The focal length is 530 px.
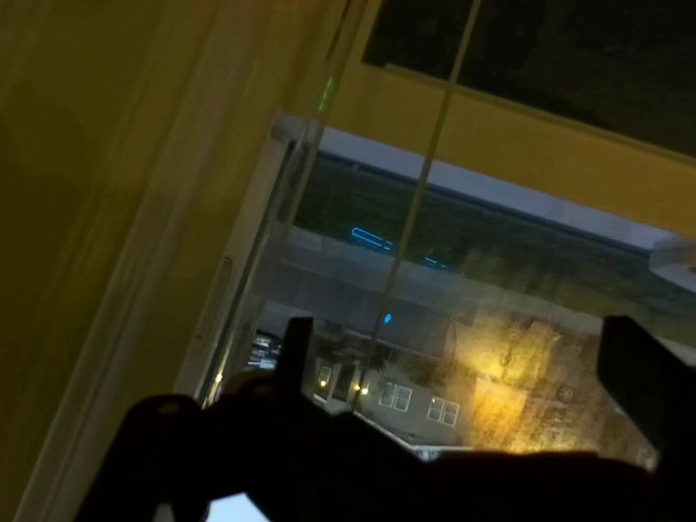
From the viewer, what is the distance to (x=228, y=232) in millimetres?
244

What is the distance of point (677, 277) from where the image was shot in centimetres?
30.4

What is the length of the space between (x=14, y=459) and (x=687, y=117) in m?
0.343

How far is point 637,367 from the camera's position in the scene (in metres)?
0.137

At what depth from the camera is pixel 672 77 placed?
0.277 m

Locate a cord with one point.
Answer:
(425, 162)

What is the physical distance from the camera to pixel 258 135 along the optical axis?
0.249m

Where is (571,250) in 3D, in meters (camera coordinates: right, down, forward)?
(0.136, -0.006, 0.321)

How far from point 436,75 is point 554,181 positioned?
8.2 centimetres

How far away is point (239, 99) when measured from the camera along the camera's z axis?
0.243 meters

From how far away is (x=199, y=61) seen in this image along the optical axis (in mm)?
226

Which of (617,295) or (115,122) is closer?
(115,122)

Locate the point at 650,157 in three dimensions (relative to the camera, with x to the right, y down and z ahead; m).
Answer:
(0.157, -0.054, 0.273)

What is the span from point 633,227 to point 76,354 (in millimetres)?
281

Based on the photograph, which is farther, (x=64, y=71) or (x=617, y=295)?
(x=617, y=295)

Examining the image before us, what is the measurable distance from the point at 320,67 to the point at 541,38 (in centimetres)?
11.8

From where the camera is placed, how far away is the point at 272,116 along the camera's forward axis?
0.253m
